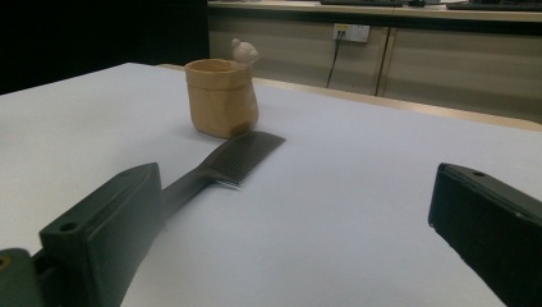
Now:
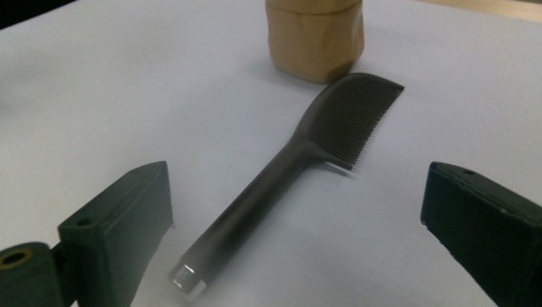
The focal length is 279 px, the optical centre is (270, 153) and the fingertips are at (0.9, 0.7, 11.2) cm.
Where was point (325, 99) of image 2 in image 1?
[227, 145]
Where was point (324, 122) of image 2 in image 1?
[223, 158]
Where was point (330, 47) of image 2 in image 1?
[230, 111]
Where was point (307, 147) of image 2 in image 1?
[208, 172]
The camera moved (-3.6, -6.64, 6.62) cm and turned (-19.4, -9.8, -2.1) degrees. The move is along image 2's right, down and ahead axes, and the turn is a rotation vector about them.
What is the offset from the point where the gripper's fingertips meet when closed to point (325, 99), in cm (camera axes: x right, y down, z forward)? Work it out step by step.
In image 1: (227, 145)
Lens distortion: small
Without the rotation = (227, 145) rotated by (19.4, 9.8, 2.1) degrees = (276, 45)
Shift in y = 45 - 99 = -54 px
Pixels from centre = 45 - 153 = -108 px
Depth = (focal length * move down - pixels from centre * move ahead) / shift = (279 * (-6.64) - (-108) * 6.62) / (-54) = (-1852.56 - (-714.96)) / (-54) = -1137.6 / (-54) = 21.1 cm
Right of the camera = (x - centre x) * depth / focal length = (325 - 270) * 21.1 / 279 = 4.2 cm
Down from the camera = (y - centre y) * depth / focal length = (99 - 153) * 21.1 / 279 = -4.1 cm
From the fingertips = (right, down, depth) - fingertips = (4.2, -4.1, 21.1) - (0.9, 0.7, 11.2) = (3.3, -4.8, 9.9) cm
Between the fingers? no
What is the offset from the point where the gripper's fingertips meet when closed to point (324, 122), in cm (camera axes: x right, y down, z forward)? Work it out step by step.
In image 1: (223, 158)
Lens distortion: small
Without the rotation = (223, 158) rotated by (19.4, 9.8, 2.1) degrees = (272, 60)
Shift in y = 60 - 122 = -62 px
Pixels from centre = 60 - 153 = -93 px
Depth = (focal length * move down - pixels from centre * move ahead) / shift = (279 * (-6.64) - (-93) * 6.62) / (-62) = (-1852.56 - (-615.66)) / (-62) = -1236.9 / (-62) = 20.0 cm
Right of the camera = (x - centre x) * depth / focal length = (324 - 270) * 20.0 / 279 = 3.9 cm
Down from the camera = (y - centre y) * depth / focal length = (122 - 153) * 20.0 / 279 = -2.2 cm
From the fingertips = (right, down, depth) - fingertips = (3.9, -2.2, 20.0) - (0.9, 0.7, 11.2) = (3.0, -2.9, 8.8) cm
Between the fingers? no
